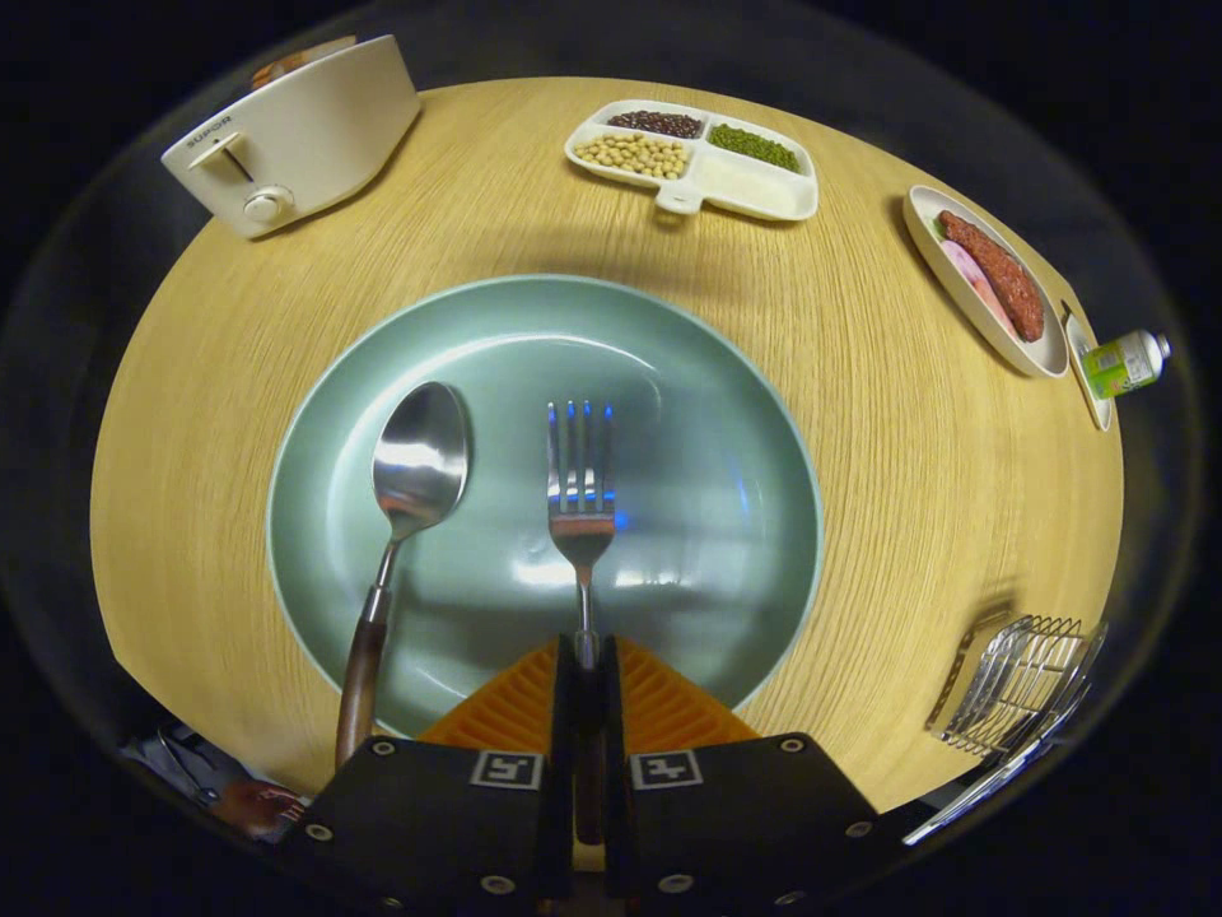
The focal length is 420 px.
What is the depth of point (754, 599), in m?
0.149
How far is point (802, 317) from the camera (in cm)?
18.1
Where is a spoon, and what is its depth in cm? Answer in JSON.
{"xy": [418, 473], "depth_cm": 15.5}
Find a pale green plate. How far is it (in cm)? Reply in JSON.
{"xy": [531, 341], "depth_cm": 16.4}
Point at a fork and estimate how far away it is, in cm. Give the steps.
Location: (582, 466)
Endpoints: (550, 536), (612, 536)
Size in pixels = 612 − 550 = 62 px
Real size ≈ 2.4 cm
Depth = focal length × real size ÷ size in pixels = 420 × 2.4 ÷ 62 = 16.3 cm
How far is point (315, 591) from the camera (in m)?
0.141
